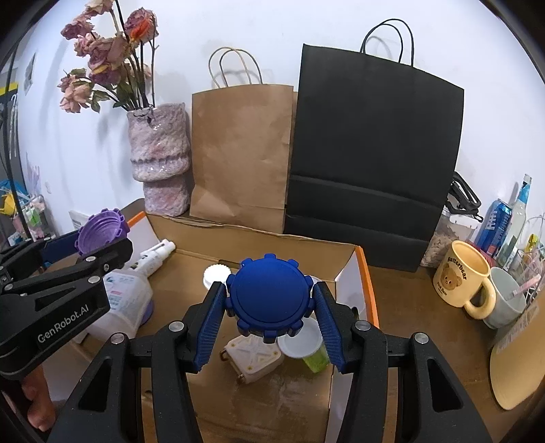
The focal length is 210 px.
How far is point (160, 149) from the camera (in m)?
0.321
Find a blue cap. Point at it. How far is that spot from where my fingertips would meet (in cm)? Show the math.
Where the fingertips would meet: at (271, 288), depth ≈ 12.9 cm
Blue cap: at (269, 296), depth ≈ 10.7 cm
Ahead = object depth − fingertip depth = 10.7 − 12.9 = -2.2 cm
Right of the fingertips ≈ -0.1 cm
Down from the fingertips ≈ -0.2 cm
Distance = √(ahead² + right² + down²) = √((-2.2)² + (-0.1)² + (-0.2)²) = 2.2 cm
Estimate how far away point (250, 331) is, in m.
0.103
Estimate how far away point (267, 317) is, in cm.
10.0
